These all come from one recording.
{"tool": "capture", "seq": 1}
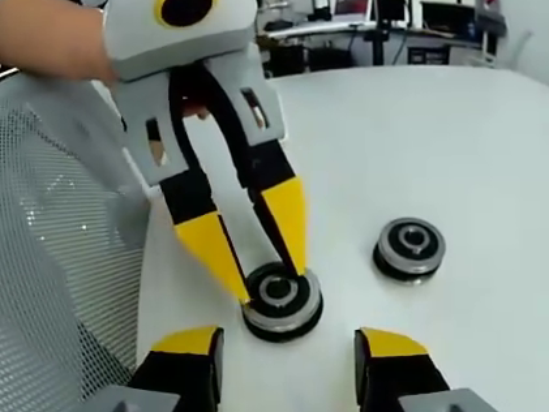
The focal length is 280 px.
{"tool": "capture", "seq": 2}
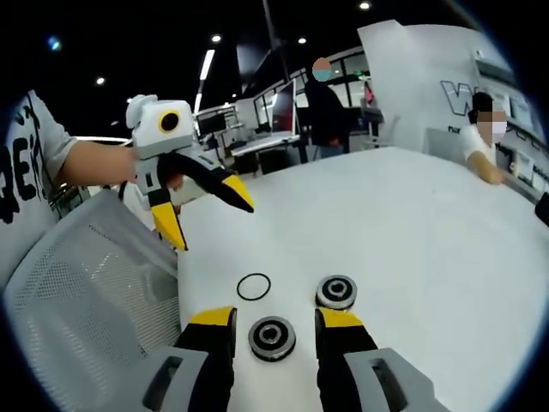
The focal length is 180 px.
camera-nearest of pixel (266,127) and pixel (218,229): Pixel (218,229)
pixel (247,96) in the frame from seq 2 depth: 161.1 in
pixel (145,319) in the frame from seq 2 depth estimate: 5.8 in
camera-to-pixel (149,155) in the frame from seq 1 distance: 4.7 in
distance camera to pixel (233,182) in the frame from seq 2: 7.5 in
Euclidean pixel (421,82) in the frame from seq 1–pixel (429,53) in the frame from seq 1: 62.9 in
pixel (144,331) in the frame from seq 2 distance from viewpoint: 5.2 in
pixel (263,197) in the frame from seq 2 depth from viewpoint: 17.7 in
